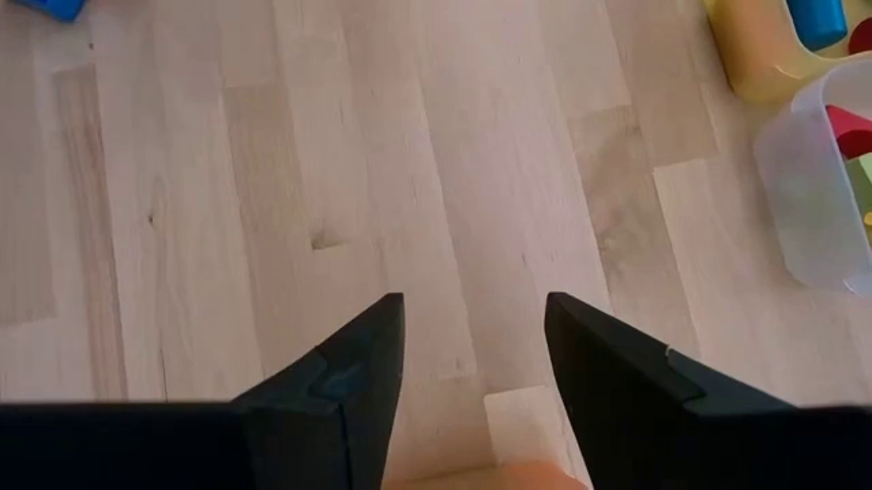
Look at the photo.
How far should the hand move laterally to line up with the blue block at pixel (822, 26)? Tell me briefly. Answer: Should be 23.0 centimeters right.
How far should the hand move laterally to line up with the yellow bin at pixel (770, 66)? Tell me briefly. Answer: Should be 18.6 centimeters right.
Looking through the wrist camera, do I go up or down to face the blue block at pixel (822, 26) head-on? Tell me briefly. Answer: Up, in its own frame.
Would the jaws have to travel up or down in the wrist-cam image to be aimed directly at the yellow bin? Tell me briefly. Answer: Nudge it up.
